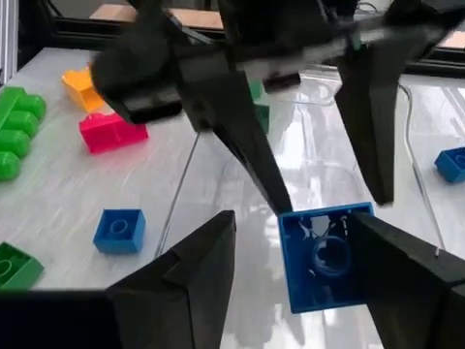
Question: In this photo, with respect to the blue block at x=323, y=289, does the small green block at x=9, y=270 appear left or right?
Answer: Left.

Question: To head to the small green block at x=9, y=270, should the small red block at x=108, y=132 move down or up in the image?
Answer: Down.

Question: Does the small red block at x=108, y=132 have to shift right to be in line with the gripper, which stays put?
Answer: Yep.

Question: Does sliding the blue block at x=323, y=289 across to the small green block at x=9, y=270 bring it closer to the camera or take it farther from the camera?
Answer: Farther.

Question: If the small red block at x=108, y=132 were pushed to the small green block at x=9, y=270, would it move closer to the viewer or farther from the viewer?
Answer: Closer.

